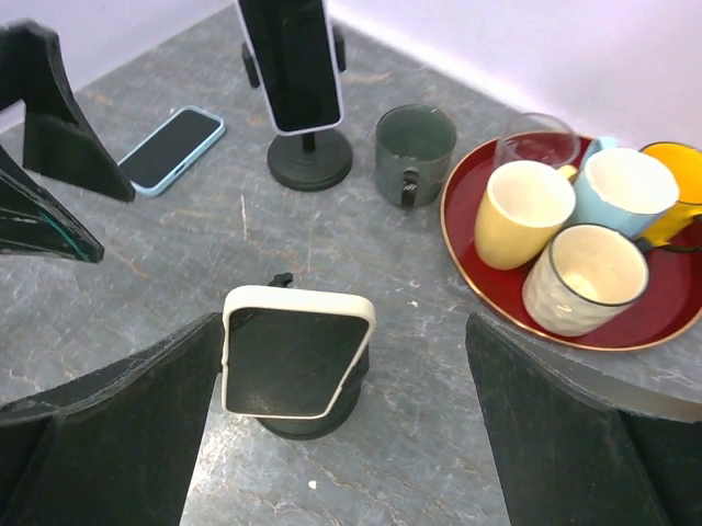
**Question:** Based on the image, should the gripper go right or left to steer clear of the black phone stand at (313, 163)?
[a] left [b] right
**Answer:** [b]

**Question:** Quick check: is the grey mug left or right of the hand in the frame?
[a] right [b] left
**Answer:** [a]

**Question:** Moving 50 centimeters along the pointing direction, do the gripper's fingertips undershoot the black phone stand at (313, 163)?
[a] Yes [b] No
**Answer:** [b]

